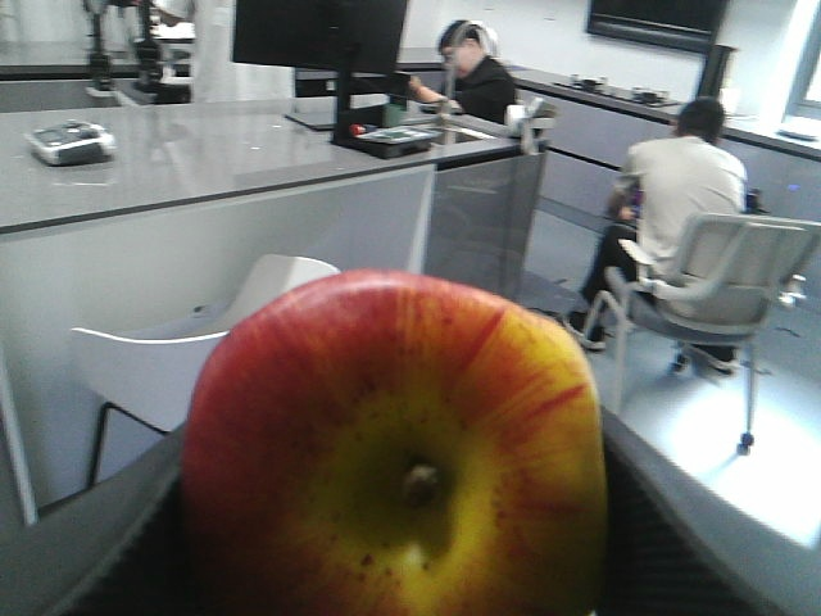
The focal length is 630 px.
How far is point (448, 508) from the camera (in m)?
0.09
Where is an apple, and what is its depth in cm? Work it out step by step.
Position in the image: (391, 451)
Endpoints: (184, 442), (600, 442)
Apparent span = 600 - 184 = 416 px
True span ~ 6.0 cm
Depth = focal length * true span / apparent span = 630 * 6.0 / 416 = 9.1 cm
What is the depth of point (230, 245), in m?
1.59
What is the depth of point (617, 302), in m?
2.46
